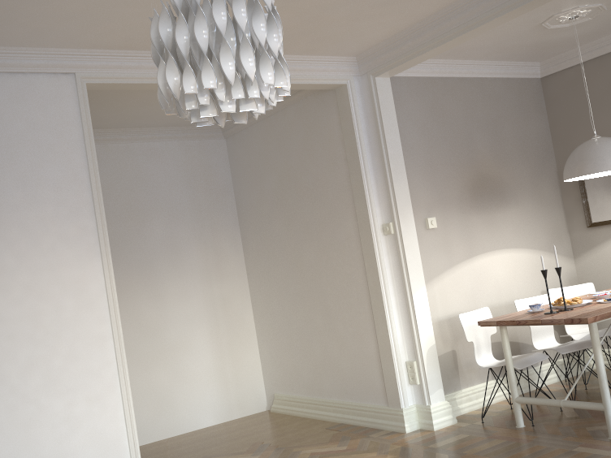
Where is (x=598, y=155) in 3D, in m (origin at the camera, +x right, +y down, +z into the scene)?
(2.01, -0.50, 5.04)

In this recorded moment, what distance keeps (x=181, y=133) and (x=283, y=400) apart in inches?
105

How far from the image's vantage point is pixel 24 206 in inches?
157

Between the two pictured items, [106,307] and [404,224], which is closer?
[106,307]

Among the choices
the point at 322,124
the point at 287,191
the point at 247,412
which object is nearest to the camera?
the point at 322,124

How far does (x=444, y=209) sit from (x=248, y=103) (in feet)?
13.7

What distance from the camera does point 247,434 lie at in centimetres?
602

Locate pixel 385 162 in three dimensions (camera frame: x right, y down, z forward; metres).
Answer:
(0.59, -0.49, 5.37)

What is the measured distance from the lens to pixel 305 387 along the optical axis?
6.36m

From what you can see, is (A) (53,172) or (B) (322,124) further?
(B) (322,124)

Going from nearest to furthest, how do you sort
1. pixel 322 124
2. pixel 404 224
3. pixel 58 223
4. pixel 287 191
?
1. pixel 58 223
2. pixel 404 224
3. pixel 322 124
4. pixel 287 191

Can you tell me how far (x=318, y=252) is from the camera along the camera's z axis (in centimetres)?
598

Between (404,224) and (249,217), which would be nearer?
(404,224)

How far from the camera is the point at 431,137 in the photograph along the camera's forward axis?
5842 mm

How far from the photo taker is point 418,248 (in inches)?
212

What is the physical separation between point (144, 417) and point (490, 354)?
2.98 m

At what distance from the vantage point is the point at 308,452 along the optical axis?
511 cm

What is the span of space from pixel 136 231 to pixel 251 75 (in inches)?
192

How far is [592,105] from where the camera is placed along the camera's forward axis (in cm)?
633

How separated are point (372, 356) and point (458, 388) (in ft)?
2.40

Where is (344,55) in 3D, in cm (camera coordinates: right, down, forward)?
(28, -127, 530)

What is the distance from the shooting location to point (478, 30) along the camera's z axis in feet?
15.2

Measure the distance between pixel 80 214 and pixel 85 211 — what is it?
4cm
